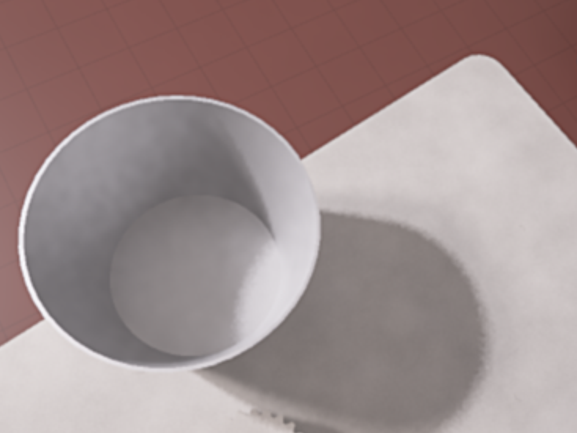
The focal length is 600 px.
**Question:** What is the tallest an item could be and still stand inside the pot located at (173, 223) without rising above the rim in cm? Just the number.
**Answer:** 7

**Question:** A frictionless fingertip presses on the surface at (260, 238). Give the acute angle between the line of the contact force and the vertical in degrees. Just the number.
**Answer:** 1

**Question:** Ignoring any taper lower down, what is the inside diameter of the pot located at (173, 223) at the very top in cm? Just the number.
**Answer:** 11

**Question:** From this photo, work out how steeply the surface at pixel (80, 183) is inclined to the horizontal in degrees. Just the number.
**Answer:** 78

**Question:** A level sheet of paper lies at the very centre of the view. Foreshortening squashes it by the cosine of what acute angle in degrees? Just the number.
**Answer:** 22

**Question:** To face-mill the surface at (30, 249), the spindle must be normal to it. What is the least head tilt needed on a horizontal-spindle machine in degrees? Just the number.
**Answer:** 9

